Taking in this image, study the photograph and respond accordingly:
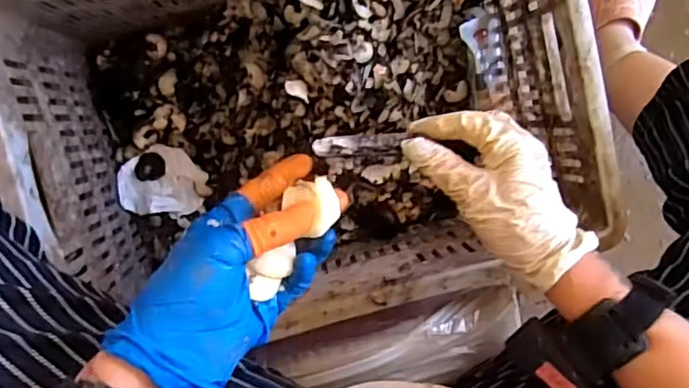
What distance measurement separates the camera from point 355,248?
63.3 cm

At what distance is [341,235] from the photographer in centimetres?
68.3

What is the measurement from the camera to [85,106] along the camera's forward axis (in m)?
0.631

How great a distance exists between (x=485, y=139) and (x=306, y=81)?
232mm

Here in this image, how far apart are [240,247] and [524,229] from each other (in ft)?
0.555

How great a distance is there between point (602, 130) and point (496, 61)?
0.602 feet

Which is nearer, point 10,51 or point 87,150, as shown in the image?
point 10,51

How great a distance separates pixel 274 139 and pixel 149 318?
329 millimetres

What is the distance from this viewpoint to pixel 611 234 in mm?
494

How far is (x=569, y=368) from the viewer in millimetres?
373

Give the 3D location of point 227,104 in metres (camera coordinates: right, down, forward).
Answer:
(-0.122, -0.096, 0.650)

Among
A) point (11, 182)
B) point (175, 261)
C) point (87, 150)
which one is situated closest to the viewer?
point (175, 261)

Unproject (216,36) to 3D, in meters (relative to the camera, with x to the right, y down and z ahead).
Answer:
(-0.128, -0.160, 0.616)

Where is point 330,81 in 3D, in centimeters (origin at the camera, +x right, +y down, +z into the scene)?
(-1.1, -10.3, 55.2)

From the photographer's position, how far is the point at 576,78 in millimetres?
491

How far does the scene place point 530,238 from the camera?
364mm

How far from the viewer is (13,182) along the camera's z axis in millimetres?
458

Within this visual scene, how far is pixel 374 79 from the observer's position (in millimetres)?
564

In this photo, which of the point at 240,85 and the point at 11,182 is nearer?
the point at 11,182

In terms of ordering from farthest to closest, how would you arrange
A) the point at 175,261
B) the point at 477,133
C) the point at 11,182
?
the point at 11,182 → the point at 477,133 → the point at 175,261

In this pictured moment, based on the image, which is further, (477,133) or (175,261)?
(477,133)

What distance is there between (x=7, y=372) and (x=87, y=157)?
286mm

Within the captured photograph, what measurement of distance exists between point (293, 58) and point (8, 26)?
0.759 ft
